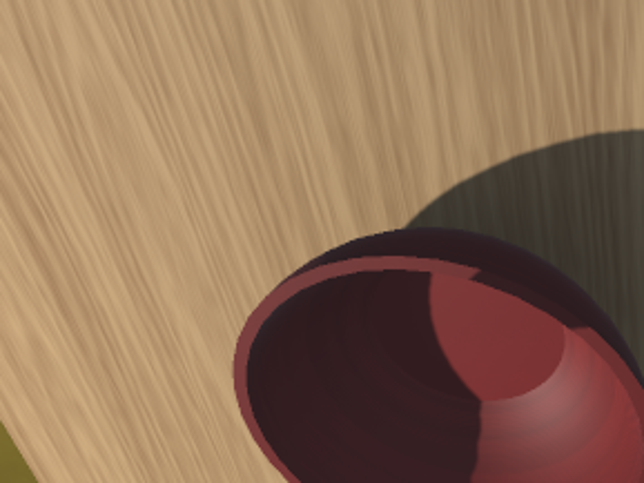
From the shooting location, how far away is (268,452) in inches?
7.80

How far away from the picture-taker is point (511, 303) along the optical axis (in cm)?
18.7

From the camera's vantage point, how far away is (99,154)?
209 millimetres

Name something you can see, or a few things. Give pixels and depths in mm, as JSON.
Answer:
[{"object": "bowl", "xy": [449, 399], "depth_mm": 212}]

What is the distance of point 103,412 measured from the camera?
0.27 m

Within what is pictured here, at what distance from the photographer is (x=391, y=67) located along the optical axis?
16.7 centimetres

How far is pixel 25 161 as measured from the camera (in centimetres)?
21.9

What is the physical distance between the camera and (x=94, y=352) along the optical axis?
25.7 centimetres

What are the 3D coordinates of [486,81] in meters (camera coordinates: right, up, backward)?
(0.032, 0.031, -0.161)

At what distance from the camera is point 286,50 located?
6.82 inches
